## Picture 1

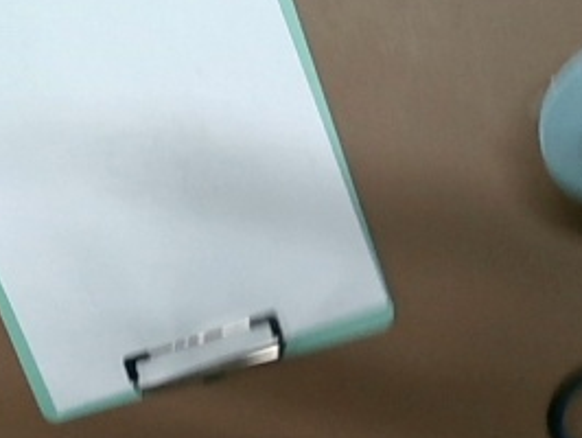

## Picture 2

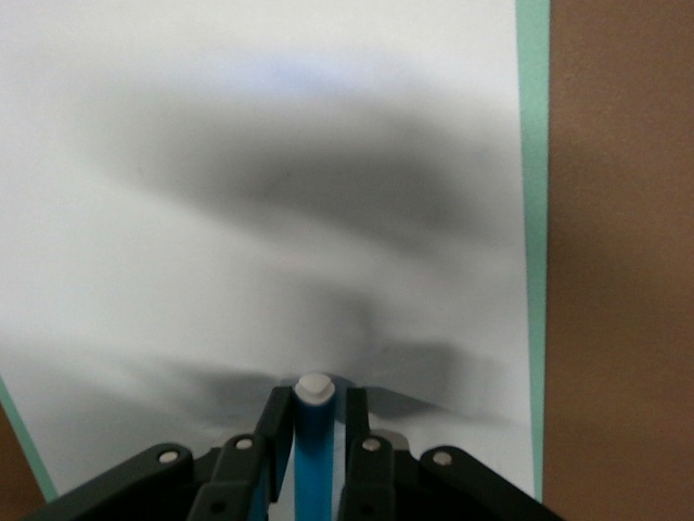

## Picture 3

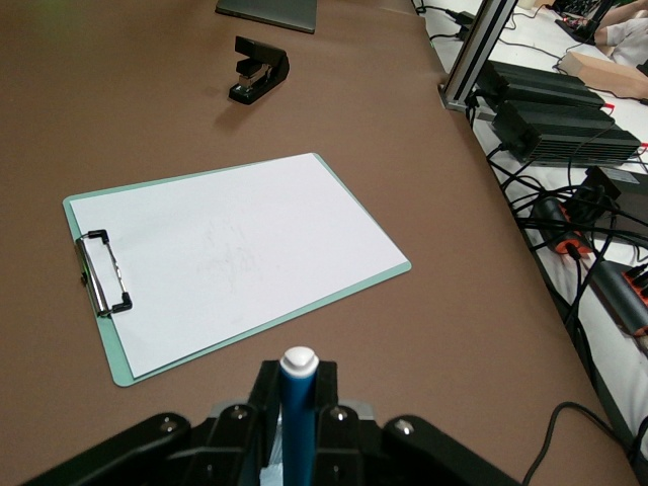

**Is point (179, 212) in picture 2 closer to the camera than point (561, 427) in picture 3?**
yep

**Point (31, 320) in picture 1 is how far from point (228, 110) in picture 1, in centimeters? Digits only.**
17.2

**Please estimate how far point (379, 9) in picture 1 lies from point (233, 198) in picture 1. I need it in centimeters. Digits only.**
12.4

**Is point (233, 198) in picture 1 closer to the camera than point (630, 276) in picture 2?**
nope

